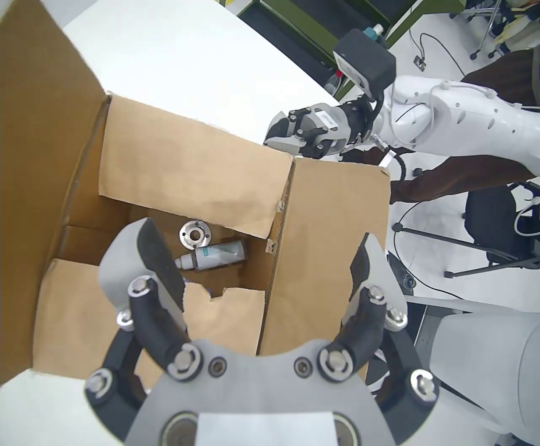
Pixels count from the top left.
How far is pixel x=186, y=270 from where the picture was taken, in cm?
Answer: Roughly 35.9 cm from the viewpoint.
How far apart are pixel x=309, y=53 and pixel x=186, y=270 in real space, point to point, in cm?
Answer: About 129.6 cm.
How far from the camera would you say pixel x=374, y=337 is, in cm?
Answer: It's 7.0 cm away.
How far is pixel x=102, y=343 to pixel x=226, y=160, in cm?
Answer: 24.3 cm or so.
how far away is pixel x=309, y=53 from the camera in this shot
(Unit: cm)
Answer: Roughly 105.3 cm from the viewpoint.
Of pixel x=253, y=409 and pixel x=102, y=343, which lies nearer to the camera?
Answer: Pixel x=253, y=409.
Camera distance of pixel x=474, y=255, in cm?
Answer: 144.8 cm from the camera.
